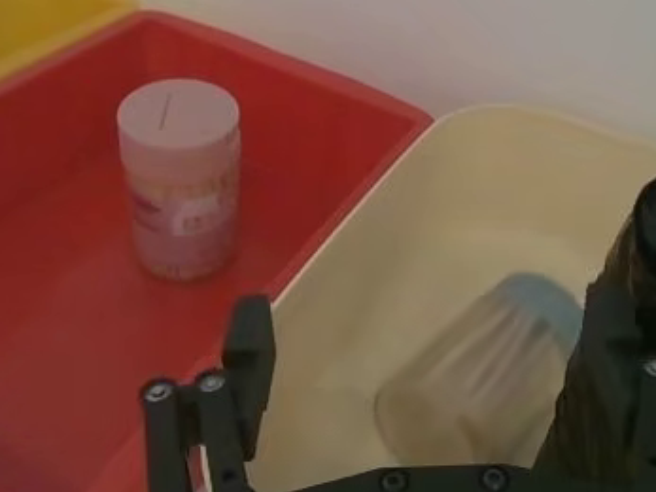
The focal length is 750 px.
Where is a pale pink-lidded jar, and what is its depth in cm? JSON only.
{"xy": [180, 142], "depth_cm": 29.0}
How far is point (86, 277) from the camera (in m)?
0.33
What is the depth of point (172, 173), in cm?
29.5
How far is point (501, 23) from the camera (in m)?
0.40
